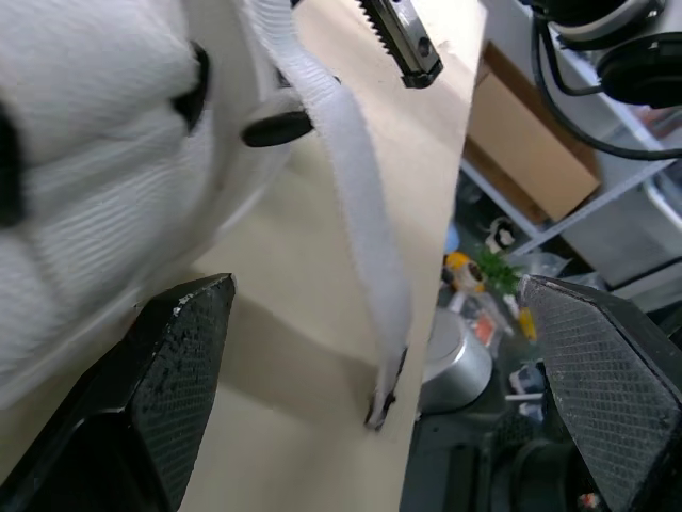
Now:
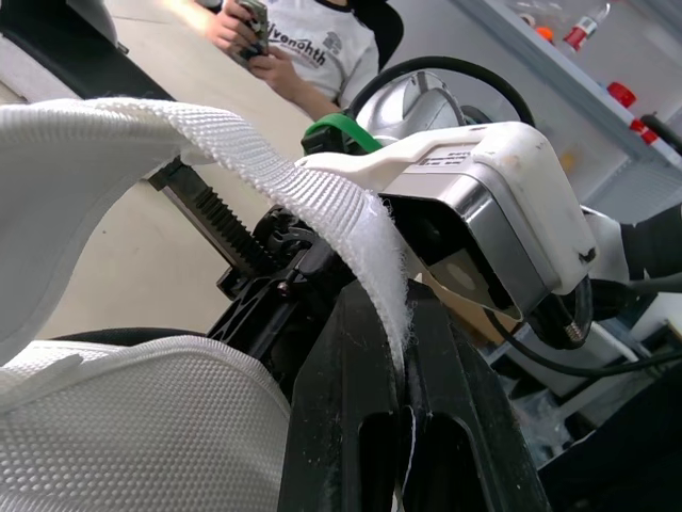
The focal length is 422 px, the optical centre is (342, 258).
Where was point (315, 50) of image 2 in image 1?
out of view
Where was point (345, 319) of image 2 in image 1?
on the gripper
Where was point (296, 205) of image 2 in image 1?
moved
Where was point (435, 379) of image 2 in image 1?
on the gripper
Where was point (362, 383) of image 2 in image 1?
on the gripper
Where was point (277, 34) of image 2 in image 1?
out of view
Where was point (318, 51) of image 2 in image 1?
out of view
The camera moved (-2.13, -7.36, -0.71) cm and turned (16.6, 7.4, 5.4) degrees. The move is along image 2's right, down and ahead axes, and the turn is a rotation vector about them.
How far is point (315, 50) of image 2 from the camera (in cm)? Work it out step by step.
In image 1: out of view, so can't triangulate
Estimated depth: about 96.6 cm
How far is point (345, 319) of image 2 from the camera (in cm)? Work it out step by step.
In image 1: it moves with the camera, so can't triangulate
Estimated depth: about 7.6 cm
